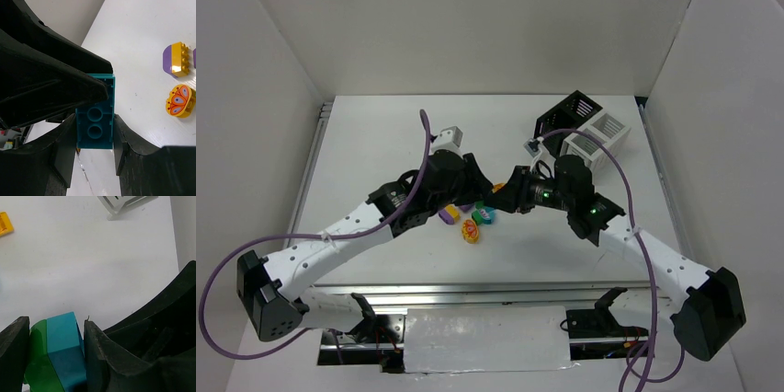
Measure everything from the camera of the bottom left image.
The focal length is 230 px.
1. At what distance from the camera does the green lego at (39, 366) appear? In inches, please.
5.0 inches
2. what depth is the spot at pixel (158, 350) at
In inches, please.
7.7 inches
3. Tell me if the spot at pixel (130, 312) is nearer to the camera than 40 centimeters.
no
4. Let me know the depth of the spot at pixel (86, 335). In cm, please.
12.2 centimeters
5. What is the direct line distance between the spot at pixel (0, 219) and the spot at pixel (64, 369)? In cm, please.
29.6 centimeters
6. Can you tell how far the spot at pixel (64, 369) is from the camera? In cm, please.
13.0 centimeters
